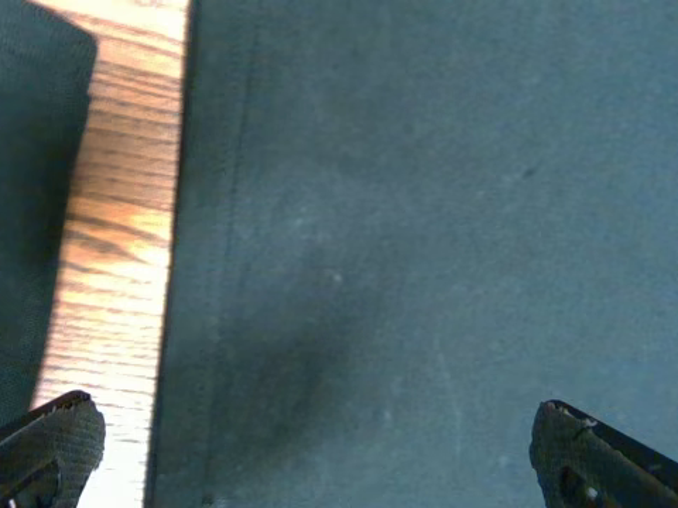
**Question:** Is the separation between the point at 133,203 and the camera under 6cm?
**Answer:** no

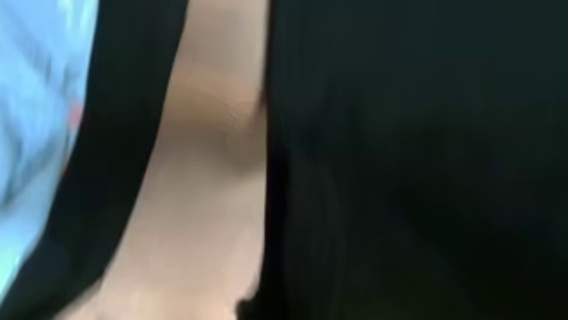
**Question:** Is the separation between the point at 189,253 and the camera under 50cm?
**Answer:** yes

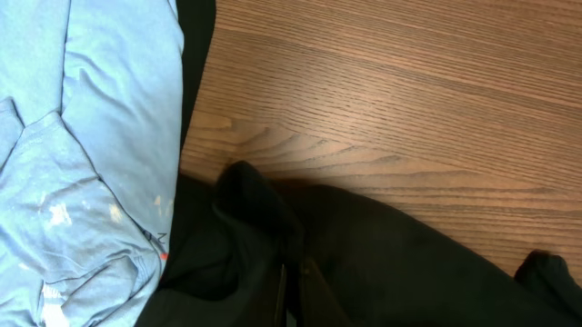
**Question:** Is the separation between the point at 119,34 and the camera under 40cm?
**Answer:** yes

